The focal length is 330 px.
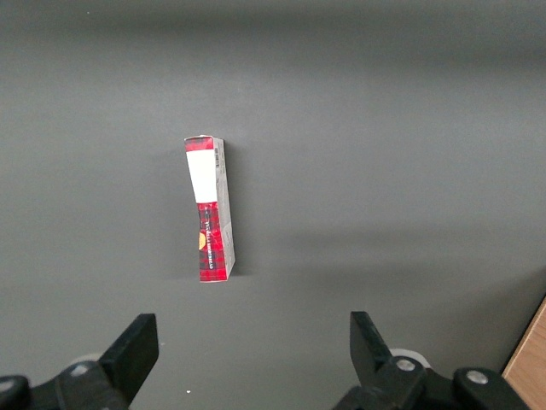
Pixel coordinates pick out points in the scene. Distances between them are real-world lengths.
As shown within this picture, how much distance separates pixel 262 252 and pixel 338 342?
22.1 cm

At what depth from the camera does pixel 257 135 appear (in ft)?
1.678

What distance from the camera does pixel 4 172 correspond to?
1.619ft

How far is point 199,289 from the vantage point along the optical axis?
56.8 cm

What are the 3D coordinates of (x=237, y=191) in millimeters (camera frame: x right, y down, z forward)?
(-60, -28, 529)

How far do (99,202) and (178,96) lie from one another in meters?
0.213

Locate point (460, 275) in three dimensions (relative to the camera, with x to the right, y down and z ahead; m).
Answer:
(0.313, 0.112, 0.557)

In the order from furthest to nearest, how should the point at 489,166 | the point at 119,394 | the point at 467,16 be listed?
the point at 489,166 > the point at 467,16 > the point at 119,394

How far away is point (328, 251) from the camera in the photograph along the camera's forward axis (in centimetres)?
55.0

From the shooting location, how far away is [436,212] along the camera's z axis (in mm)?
536

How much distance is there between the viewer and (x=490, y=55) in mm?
488

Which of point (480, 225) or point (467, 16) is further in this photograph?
point (480, 225)

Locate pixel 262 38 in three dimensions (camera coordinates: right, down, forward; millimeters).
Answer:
(-19, -251, 484)

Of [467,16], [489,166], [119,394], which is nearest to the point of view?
[119,394]

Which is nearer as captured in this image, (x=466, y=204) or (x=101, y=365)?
(x=101, y=365)

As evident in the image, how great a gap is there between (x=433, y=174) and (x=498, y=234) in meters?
0.153

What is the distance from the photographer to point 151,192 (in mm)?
530

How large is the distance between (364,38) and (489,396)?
0.504m

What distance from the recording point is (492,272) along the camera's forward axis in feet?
1.823

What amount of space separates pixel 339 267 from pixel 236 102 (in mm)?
313

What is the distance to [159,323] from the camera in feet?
1.970

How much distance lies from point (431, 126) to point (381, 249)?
0.209 m

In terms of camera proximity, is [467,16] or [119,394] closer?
[119,394]
